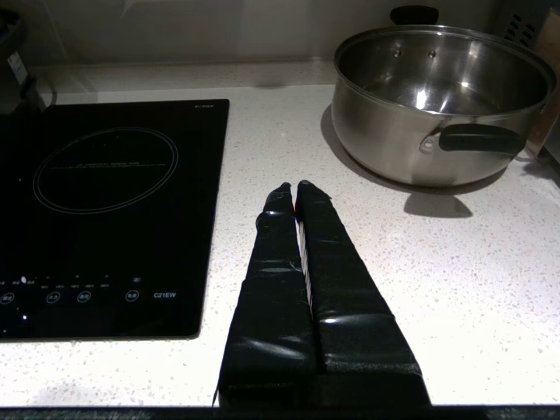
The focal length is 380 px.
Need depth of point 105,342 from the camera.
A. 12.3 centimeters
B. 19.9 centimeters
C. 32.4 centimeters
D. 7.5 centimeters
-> C
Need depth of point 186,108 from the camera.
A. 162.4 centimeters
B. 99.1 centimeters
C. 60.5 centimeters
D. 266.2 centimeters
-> C
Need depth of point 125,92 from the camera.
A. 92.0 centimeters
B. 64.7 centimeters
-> B
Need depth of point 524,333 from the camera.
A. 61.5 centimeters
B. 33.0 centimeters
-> B
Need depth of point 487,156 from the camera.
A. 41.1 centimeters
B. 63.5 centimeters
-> A
